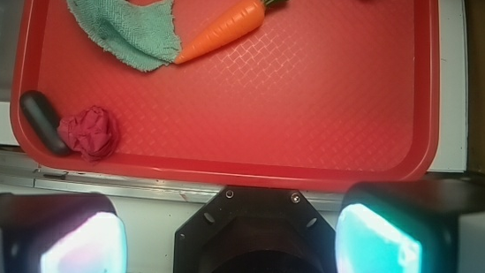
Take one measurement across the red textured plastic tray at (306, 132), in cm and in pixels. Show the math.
True span ≈ 42.1 cm
Edges: (22, 20), (437, 45)
Span in the image = √((437 - 22)² + (45 - 20)²) = 416 px
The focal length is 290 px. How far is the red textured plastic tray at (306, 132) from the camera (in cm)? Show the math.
Distance from the camera = focal length · true span / span in the image = 290 · 42.1 / 416 = 29.3 cm
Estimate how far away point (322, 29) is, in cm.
29.4
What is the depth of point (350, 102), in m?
0.29
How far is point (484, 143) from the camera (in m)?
0.27
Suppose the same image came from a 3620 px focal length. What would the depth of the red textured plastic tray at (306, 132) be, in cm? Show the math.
Distance from the camera = focal length · true span / span in the image = 3620 · 42.1 / 416 = 366.4 cm
